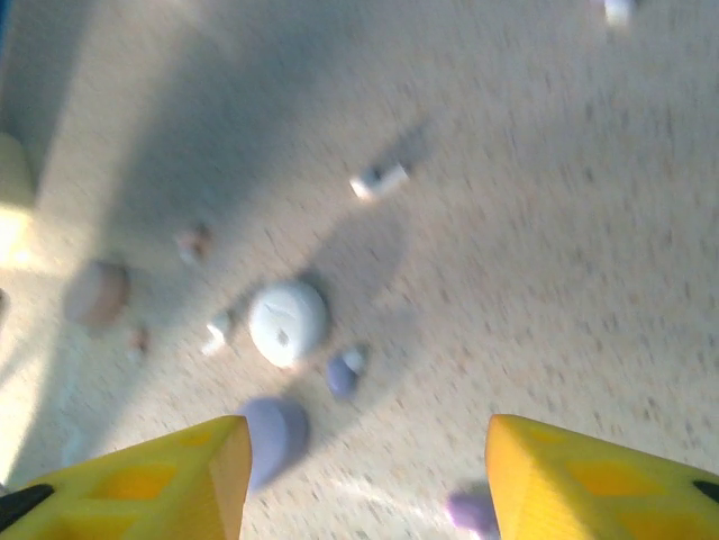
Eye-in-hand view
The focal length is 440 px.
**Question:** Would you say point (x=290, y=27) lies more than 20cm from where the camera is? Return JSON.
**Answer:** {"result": true}

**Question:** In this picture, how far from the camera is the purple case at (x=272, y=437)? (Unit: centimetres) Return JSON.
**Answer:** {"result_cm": 23.6}

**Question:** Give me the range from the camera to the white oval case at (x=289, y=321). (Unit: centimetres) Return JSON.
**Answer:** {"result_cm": 24.6}

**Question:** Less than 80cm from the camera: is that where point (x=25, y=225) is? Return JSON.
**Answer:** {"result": true}

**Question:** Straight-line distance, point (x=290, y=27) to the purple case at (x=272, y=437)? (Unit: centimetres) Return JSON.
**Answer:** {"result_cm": 27.2}

